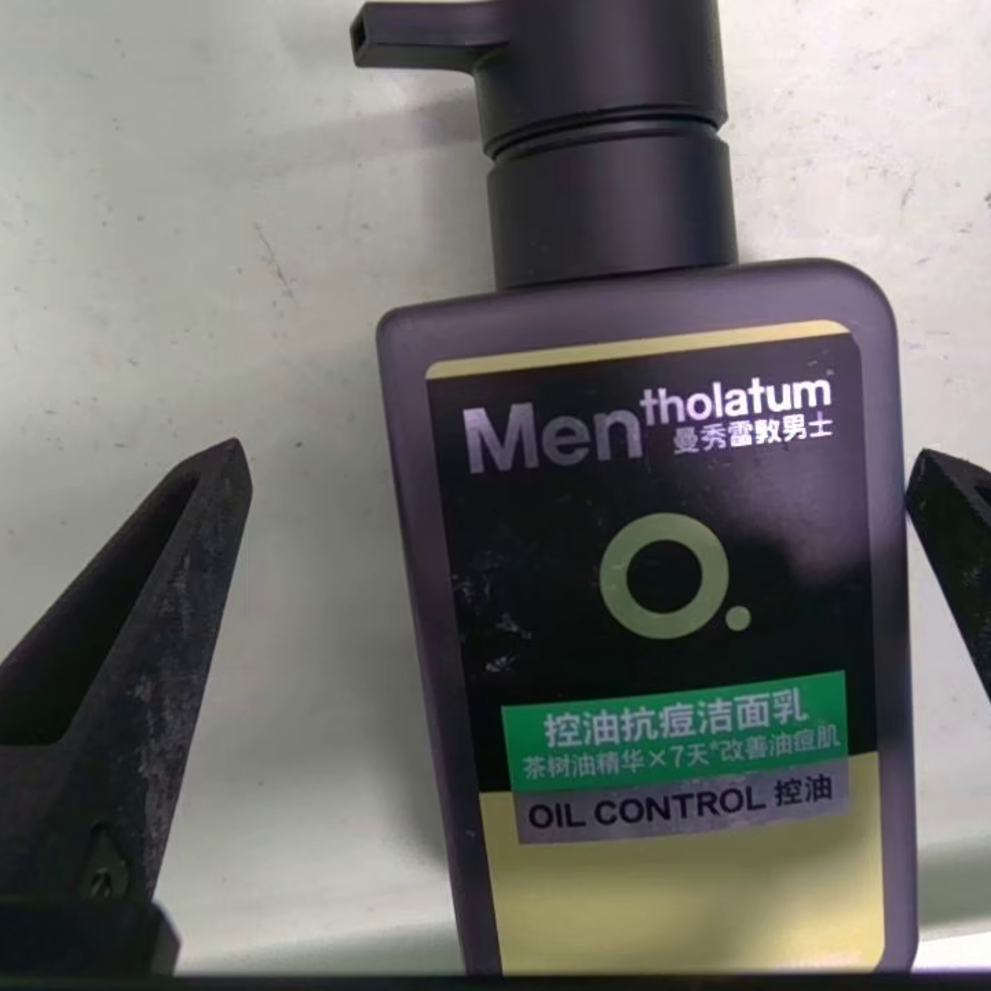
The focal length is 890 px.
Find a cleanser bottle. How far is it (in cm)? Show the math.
Location: (654, 621)
Opposite edges: (399, 506), (902, 462)
Size in pixels = sqrt((902 - 399)^2 + (506 - 462)^2) = 505 px
Actual size: about 6.2 cm
Distance from the camera = focal length * actual size / size in pixels = 890 * 6.2 / 505 = 10.9 cm
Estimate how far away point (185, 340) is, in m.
0.140
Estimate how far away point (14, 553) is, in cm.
14.6
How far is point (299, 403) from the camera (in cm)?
14.2
